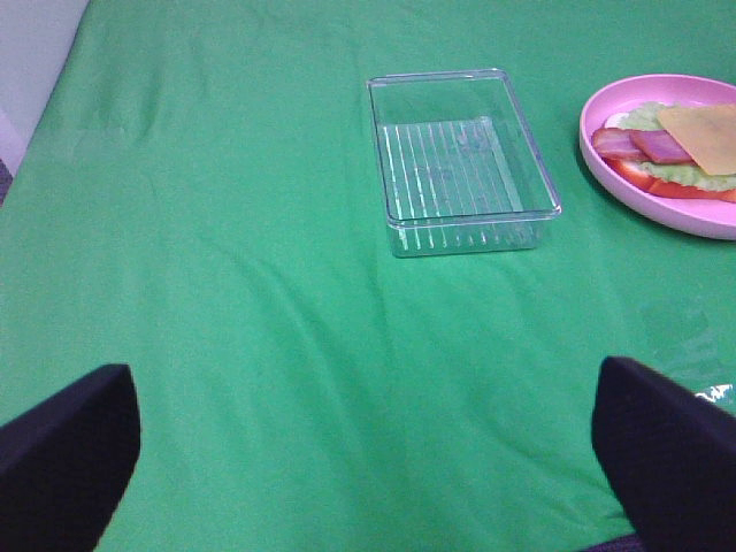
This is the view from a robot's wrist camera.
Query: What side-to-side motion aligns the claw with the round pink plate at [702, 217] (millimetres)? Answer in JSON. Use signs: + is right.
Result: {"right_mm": 267}
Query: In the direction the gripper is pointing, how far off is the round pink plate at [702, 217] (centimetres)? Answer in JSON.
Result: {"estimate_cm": 32.2}
